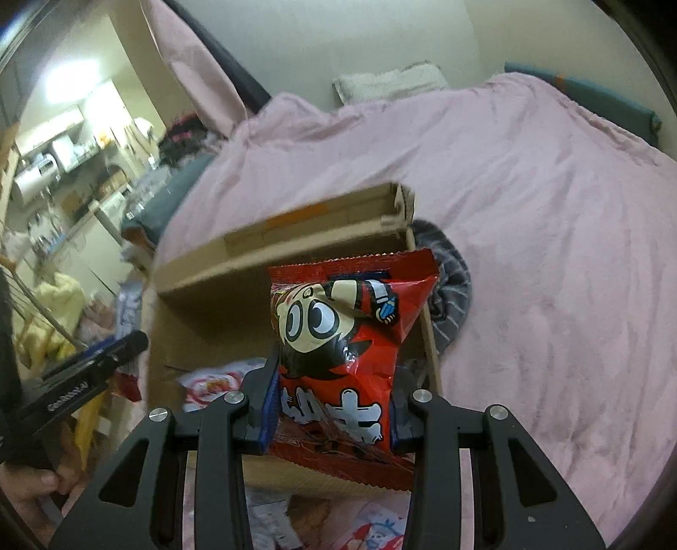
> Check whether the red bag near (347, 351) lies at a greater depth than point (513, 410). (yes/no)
No.
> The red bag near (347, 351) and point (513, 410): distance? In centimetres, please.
21.0cm.
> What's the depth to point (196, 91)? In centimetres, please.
71.7cm.
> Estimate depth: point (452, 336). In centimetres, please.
23.3cm.
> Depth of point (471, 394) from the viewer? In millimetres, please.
203mm.
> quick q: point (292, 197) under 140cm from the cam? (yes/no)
Yes.
